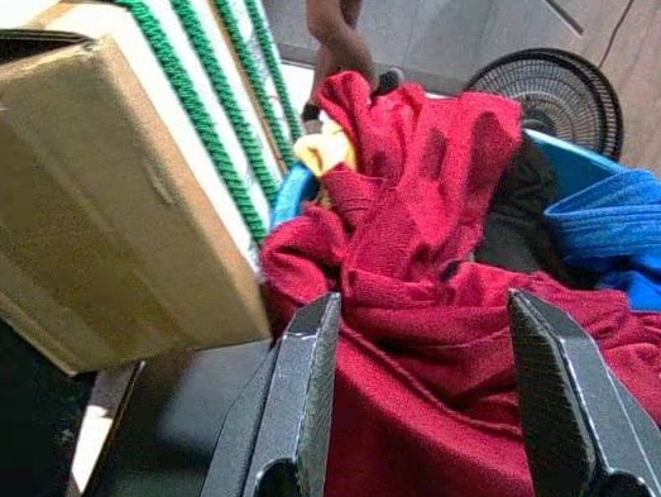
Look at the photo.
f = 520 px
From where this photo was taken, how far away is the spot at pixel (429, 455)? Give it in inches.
Somewhere near 7.7in.
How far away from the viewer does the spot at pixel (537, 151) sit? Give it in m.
I'd say 0.409m.
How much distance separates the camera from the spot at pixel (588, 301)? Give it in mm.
The spot at pixel (588, 301) sits about 239mm away.
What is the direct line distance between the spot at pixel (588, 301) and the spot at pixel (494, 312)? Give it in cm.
6.2cm or so.
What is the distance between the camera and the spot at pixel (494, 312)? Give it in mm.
Somewhere near 210mm.
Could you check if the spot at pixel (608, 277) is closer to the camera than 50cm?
Yep
